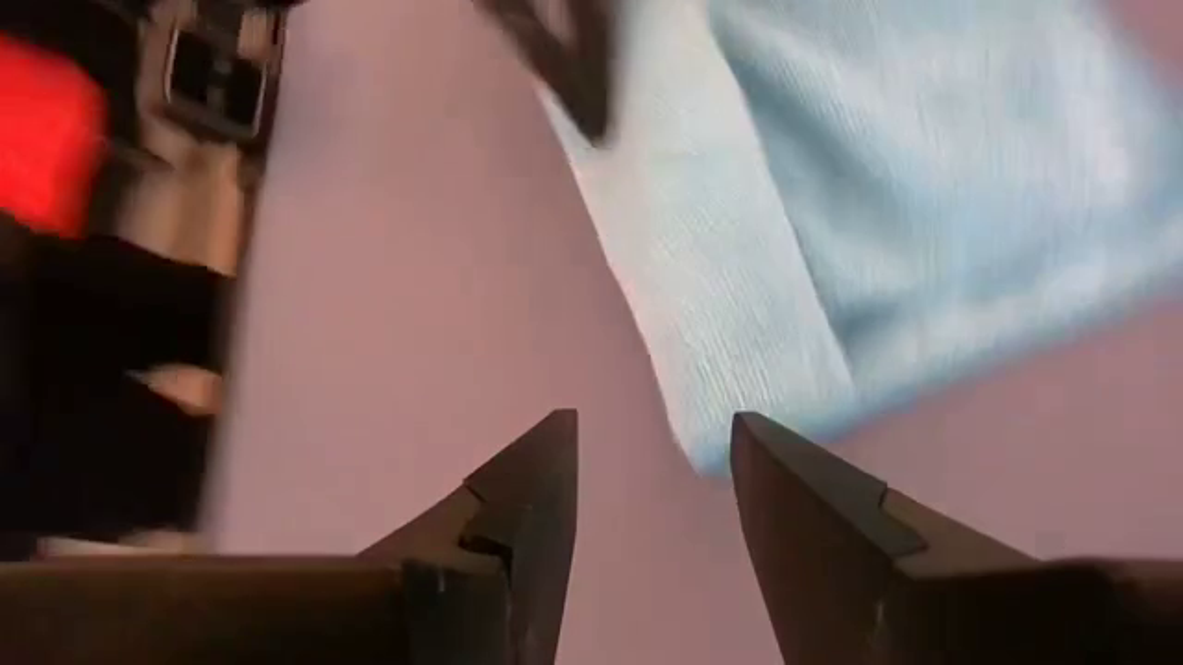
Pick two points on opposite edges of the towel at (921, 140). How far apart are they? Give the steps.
Actual size ≈ 16.0 cm
Endpoints: (611, 263), (1141, 54)
Size in pixels = √((1141 - 611)² + (263 - 54)²) = 570 px
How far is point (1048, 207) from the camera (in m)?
0.167
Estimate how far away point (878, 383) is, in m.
0.177
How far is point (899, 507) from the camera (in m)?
0.070
